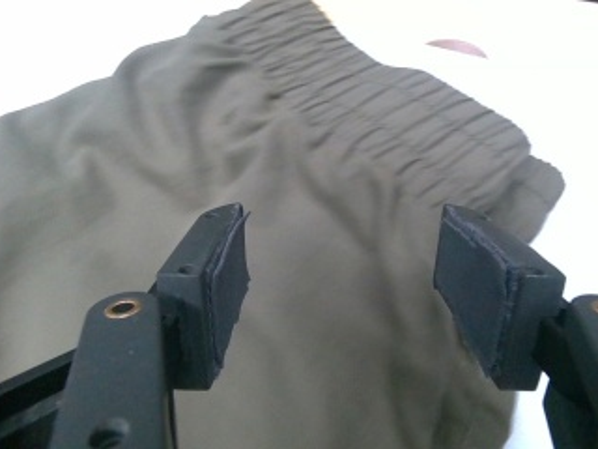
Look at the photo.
the surface at <113, 98> camera distance (centimetres): 24.4
the elastic waistband at <391, 103> camera distance (centimetres): 21.1
the surface at <43, 88> camera distance (centimetres): 26.5
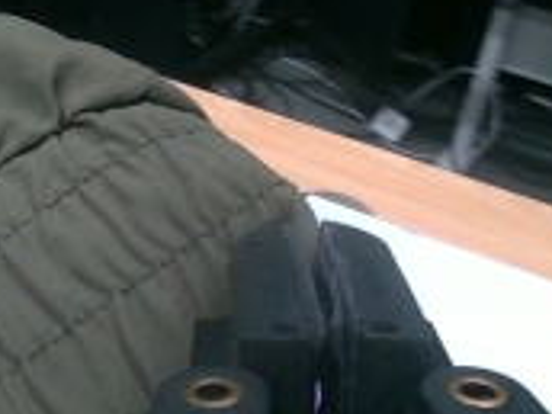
the surface at <303, 81> camera distance (centimetres): 195.5
the surface at <460, 139> camera distance (centimetres): 164.3
the surface at <46, 14> camera distance (centimetres): 158.4
